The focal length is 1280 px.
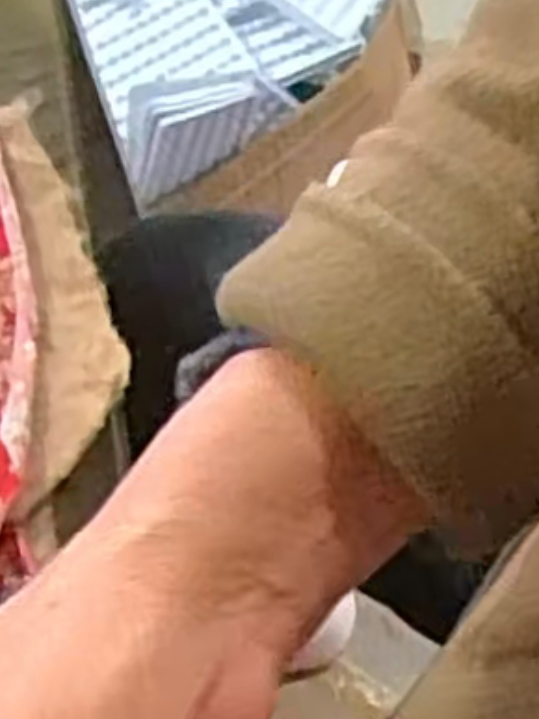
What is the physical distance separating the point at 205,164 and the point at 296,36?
0.442 ft

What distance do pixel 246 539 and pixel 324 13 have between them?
2.661ft

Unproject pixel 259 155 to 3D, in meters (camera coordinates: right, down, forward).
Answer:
(-0.008, -0.160, 1.004)

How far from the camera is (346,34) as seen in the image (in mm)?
1024

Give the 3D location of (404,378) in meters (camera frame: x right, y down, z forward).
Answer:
(0.029, 0.004, 0.276)

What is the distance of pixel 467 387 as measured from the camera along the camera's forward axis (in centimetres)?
28.0

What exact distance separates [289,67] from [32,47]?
0.53m

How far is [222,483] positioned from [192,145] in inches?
27.65

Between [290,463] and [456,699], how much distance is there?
0.571 ft

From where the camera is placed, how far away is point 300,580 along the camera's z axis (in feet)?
0.93

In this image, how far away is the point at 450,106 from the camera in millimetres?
308

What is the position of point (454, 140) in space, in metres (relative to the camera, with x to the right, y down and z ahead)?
(0.044, -0.052, 0.302)

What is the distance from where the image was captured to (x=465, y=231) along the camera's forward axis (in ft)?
0.93

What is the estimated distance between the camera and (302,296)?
284mm

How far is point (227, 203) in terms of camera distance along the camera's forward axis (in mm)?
1018

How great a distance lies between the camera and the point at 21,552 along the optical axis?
1.268ft

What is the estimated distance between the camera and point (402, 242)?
0.28 m
